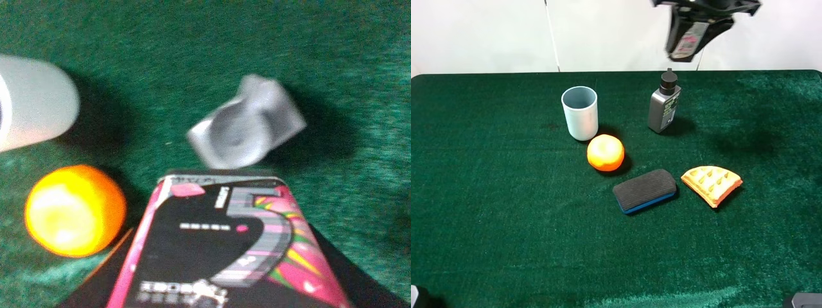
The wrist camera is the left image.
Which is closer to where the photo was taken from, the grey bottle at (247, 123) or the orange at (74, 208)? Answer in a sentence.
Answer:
Depth-wise, of the grey bottle at (247, 123) and the orange at (74, 208), the nearer is the grey bottle.
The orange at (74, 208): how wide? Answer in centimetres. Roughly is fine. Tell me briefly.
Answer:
The width of the orange at (74, 208) is 8 cm.
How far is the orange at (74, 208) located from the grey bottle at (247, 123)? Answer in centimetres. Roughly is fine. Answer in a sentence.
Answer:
The direct distance between the orange at (74, 208) and the grey bottle at (247, 123) works out to 16 cm.
